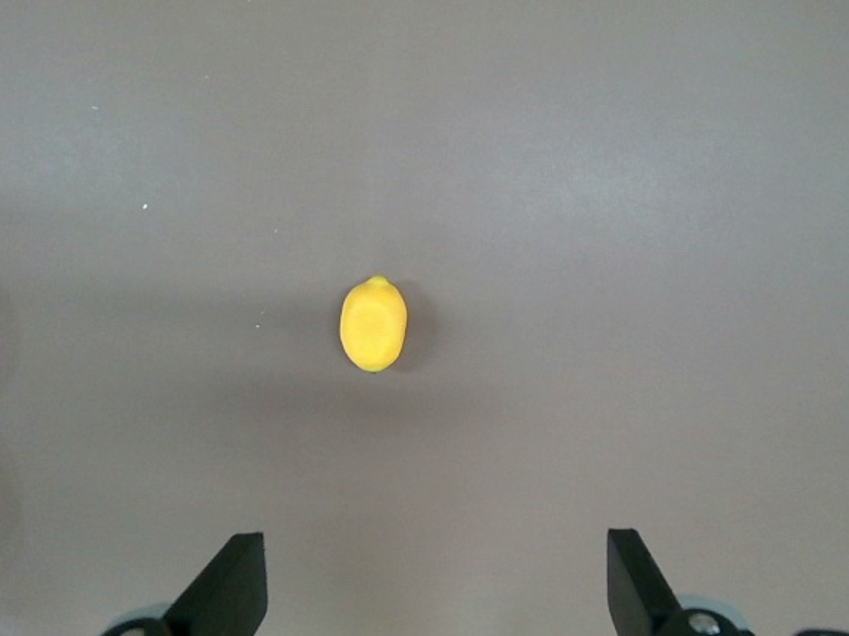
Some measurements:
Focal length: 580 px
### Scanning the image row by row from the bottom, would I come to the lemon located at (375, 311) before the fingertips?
No.

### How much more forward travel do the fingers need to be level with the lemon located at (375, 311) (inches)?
Roughly 14.8 in.

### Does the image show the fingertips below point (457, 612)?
No.

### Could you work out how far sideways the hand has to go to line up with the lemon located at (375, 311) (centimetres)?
Left 7.6 cm.

